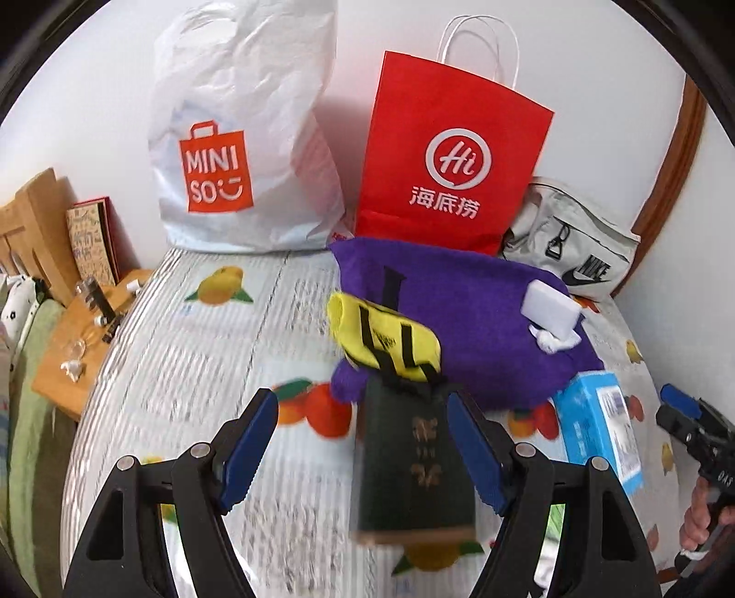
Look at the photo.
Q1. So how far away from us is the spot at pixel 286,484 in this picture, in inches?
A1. About 7.5 inches.

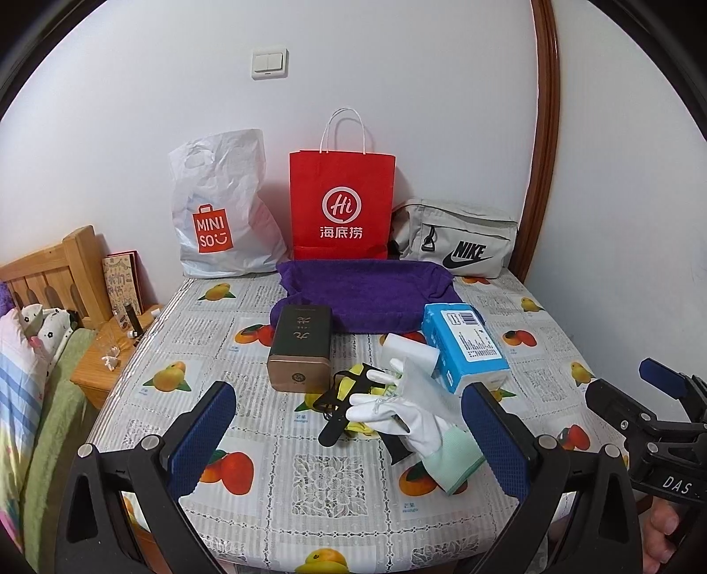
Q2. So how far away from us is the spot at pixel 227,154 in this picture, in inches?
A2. About 16.6 inches.

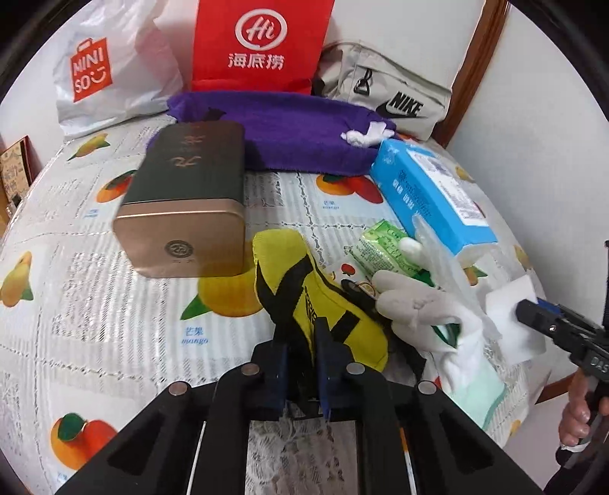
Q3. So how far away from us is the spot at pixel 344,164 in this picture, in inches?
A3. About 9.8 inches.

